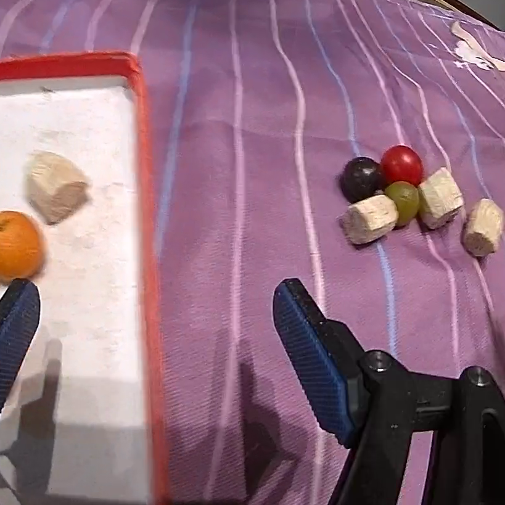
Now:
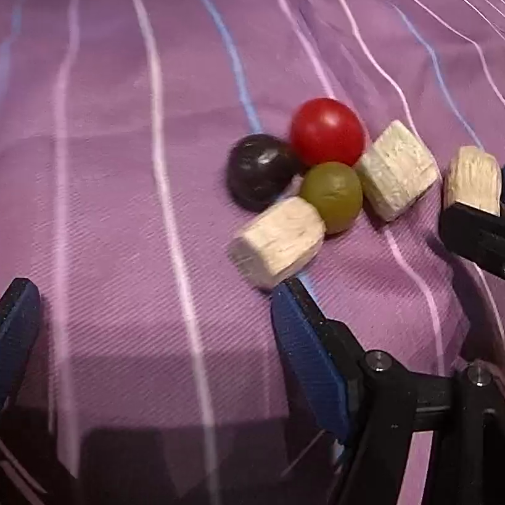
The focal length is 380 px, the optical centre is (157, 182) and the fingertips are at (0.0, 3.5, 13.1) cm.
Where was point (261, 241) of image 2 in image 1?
[365, 211]
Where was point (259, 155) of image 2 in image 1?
[365, 168]
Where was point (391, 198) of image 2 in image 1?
[434, 210]
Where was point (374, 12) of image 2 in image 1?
[440, 103]
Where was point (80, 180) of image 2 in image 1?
[249, 158]
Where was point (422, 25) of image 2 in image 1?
[470, 120]
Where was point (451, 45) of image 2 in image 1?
[487, 138]
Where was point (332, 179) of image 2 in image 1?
[404, 190]
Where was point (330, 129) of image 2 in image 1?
[406, 164]
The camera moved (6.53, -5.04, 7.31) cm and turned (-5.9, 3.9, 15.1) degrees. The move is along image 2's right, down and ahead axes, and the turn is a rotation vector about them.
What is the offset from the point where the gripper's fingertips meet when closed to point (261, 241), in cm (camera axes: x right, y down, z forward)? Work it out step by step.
Same point in image 1: (365, 211)
Lens distortion: significant, but it mostly cancels in the depth
With the camera's turn undone = (365, 211) rotated by (5.9, -3.9, -15.1) degrees = (329, 122)
Parallax in y = 122 − 241 = -119 px
Pixels from centre = 122 − 182 = -60 px
Depth = (focal length × move down − pixels from centre × move ahead) ÷ parallax = (380 × (-5.04) − (-60) × 7.31) ÷ (-119) = (-1915.2 − (-438.6)) ÷ (-119) = -1476.6 ÷ (-119) = 12.4 cm
Right of the camera = (x − centre x) × depth ÷ focal length = (261 − 157) × 12.4 ÷ 380 = 3.4 cm
Down from the camera = (y − centre y) × depth ÷ focal length = (241 − 182) × 12.4 ÷ 380 = 1.9 cm
From the fingertips = (right, down, depth) − fingertips = (3.4, 1.9, 12.4) − (0.0, 3.5, 13.1) = (3.4, -1.6, -0.7) cm
Between the fingers? maybe
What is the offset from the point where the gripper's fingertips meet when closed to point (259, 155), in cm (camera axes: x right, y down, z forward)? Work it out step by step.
Same point in image 1: (365, 168)
Lens distortion: too large to triangulate
Depth by eye ≈ 13.5 cm
Right of the camera = (x − centre x) × depth ÷ focal length = (259 − 157) × 13.5 ÷ 380 = 3.6 cm
Down from the camera = (y − centre y) × depth ÷ focal length = (155 − 182) × 13.5 ÷ 380 = -1.0 cm
From the fingertips = (right, down, depth) − fingertips = (3.6, -1.0, 13.5) − (0.0, 3.5, 13.1) = (3.6, -4.5, 0.4) cm
Between the fingers? no
